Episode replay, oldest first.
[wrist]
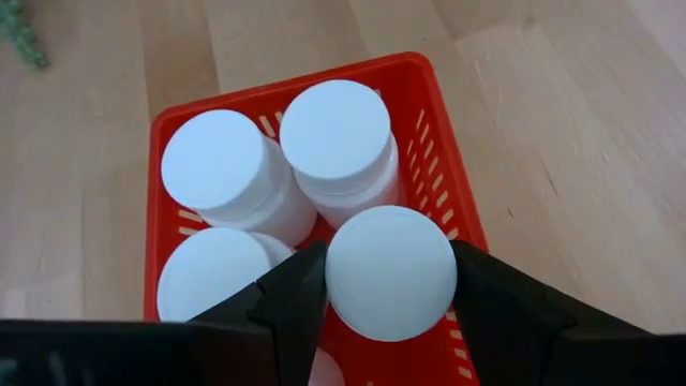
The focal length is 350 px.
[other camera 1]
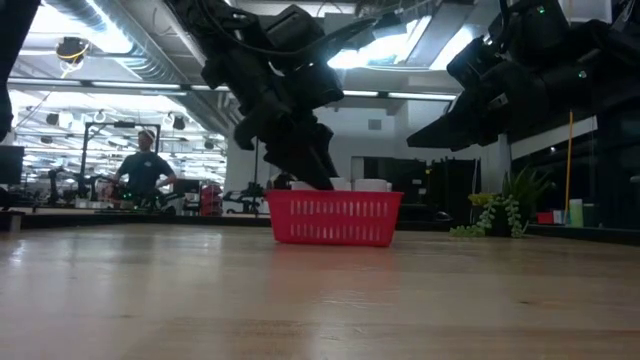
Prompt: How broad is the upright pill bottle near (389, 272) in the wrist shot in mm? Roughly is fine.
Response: 33

